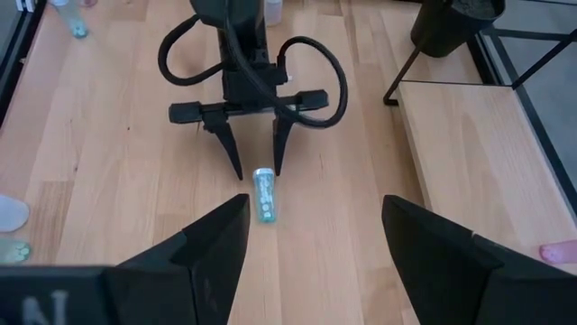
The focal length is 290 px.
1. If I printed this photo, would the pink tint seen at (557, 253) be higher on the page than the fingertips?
no
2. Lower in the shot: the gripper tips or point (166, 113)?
the gripper tips
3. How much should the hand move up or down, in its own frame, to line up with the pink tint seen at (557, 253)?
down 16.5 cm
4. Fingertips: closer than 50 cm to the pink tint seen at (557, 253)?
yes
